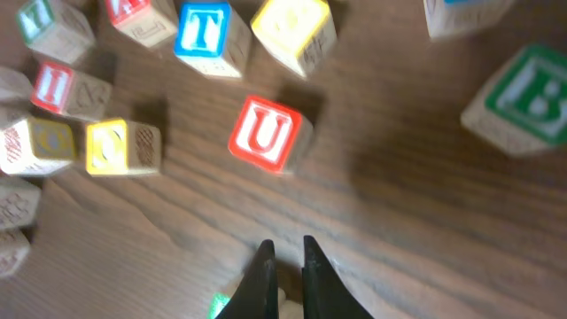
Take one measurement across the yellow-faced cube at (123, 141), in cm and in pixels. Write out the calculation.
Physical span ~ 3.2 cm
Opposite edges: (123, 120), (123, 175)
Span in the image = 175 - 120 = 55 px
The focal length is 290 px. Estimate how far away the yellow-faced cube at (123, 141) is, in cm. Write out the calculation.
Distance = focal length * physical span / span in the image = 290 * 3.2 / 55 = 16.9 cm
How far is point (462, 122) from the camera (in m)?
0.140
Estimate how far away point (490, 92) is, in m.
0.113
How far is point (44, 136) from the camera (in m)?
0.195
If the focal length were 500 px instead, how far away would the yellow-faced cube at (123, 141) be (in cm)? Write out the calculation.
Distance = focal length * physical span / span in the image = 500 * 3.2 / 55 = 29.1 cm
